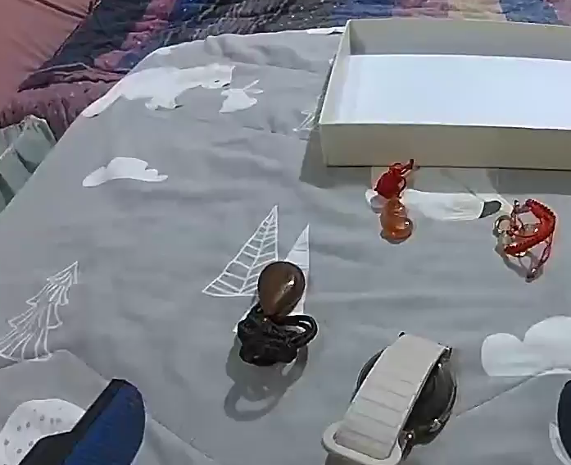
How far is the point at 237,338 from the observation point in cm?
25.0

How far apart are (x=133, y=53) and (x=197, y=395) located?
4.467 feet

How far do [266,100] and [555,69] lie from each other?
293 millimetres

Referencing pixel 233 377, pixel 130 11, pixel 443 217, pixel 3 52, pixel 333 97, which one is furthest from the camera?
pixel 130 11

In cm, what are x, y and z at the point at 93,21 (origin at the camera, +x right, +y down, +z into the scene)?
(-67.0, -71.2, 154.1)

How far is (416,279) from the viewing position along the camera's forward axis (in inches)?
10.39

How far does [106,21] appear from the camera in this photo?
1.527 meters

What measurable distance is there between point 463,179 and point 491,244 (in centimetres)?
6.6

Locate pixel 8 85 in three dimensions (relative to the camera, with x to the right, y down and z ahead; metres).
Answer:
(-0.875, -0.453, 1.368)

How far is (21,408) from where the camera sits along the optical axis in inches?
9.07

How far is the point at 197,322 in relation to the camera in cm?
26.2

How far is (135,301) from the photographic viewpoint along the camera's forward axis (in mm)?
280

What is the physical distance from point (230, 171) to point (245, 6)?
4.446ft

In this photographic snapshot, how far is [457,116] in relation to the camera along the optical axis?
1.273 feet

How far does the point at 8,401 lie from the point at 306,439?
0.163 m

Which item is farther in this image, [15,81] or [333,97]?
[15,81]

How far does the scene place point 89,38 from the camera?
4.870 ft

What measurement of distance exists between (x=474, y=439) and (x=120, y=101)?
1.527ft

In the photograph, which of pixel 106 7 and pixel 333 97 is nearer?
pixel 333 97

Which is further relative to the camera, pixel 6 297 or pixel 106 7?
pixel 106 7

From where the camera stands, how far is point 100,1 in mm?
1589

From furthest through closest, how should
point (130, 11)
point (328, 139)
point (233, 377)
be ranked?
point (130, 11), point (328, 139), point (233, 377)

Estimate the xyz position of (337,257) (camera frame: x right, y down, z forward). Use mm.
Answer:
(29, 14, 285)
